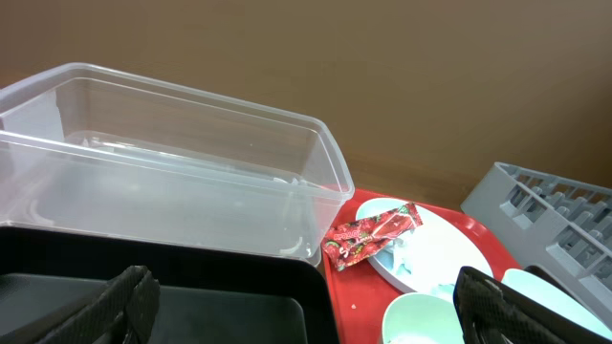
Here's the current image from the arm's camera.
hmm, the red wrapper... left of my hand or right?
Pretty sure it's right.

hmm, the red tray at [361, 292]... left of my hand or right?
Pretty sure it's right.

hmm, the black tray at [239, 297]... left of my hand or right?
Pretty sure it's left.

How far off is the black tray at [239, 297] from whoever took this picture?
I'd say 0.276 m.

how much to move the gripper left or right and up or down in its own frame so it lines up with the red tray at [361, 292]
To center the red tray at [361, 292] on the tool axis, the gripper moves 0.058 m right and 0.183 m down.

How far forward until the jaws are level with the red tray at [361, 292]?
Still 0.165 m.

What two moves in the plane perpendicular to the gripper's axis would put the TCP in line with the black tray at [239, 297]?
The gripper should go 0.059 m left and 0.150 m down.

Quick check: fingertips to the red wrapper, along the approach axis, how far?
About 0.207 m along the axis.

